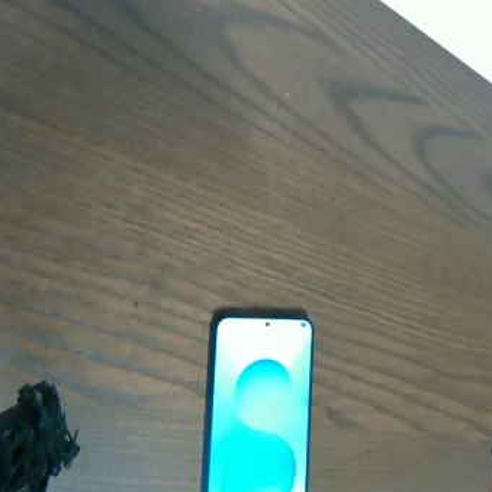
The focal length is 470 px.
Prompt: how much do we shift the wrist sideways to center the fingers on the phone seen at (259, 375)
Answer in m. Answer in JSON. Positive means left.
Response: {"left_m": 0.014}

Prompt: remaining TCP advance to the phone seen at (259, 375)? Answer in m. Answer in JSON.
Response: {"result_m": 0.170}

